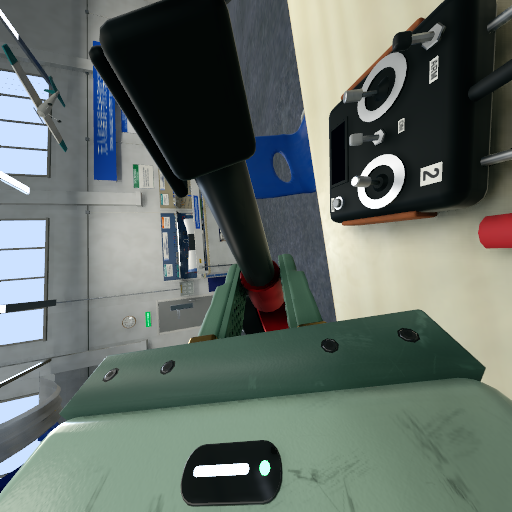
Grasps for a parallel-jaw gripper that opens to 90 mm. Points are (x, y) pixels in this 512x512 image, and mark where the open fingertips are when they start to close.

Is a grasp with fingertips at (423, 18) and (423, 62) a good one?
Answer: Yes

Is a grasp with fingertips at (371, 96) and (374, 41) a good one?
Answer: No

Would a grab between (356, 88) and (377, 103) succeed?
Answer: Yes

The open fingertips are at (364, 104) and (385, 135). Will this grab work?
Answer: No

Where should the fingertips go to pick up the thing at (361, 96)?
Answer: [[367, 80], [370, 109]]

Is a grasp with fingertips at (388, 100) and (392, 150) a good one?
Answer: No

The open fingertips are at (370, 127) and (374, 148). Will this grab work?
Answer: Yes

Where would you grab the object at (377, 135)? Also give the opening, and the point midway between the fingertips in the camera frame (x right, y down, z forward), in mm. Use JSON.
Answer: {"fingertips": [[370, 123], [375, 152]], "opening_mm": 33, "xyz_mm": [128, -129, 208]}

